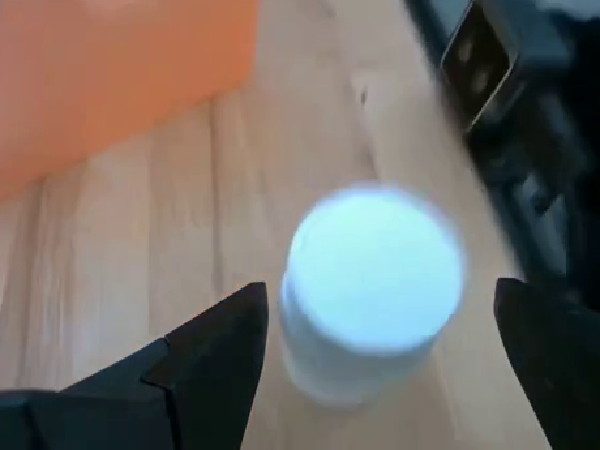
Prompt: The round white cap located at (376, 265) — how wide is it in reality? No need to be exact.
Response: approx. 3 centimeters

